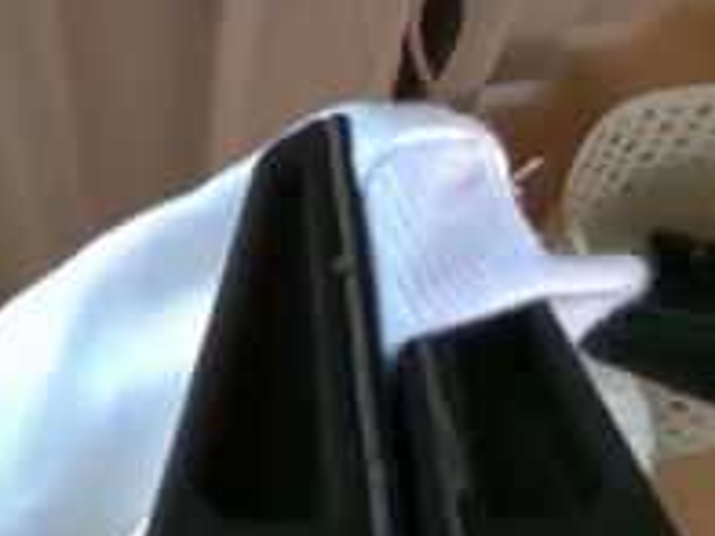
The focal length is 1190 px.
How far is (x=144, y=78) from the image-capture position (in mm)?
1050

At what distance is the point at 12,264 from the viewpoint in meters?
1.120

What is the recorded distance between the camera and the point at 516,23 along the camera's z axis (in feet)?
4.843

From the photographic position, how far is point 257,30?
1173 millimetres

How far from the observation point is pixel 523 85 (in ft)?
5.587

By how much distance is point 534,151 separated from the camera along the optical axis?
1673mm

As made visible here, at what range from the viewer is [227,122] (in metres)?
1.130

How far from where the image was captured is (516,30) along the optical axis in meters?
1.505
